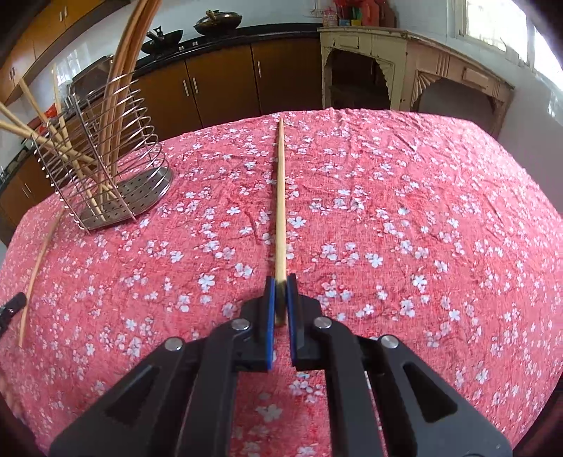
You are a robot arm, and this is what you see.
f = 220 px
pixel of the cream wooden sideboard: 404,66
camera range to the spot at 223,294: 130 millimetres
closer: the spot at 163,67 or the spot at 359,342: the spot at 359,342
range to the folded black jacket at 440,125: not in frame
